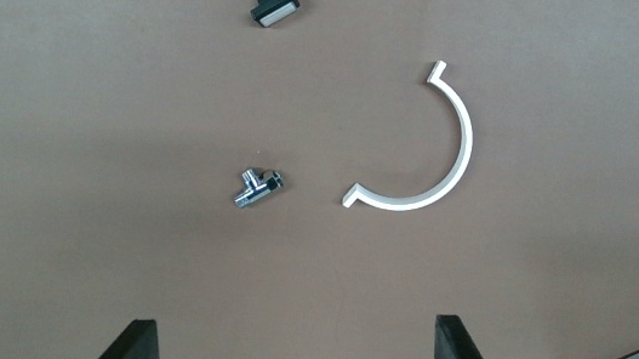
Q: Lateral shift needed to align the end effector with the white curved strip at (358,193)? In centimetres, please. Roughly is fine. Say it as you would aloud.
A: right: four centimetres
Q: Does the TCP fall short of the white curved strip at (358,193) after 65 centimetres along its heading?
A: nope
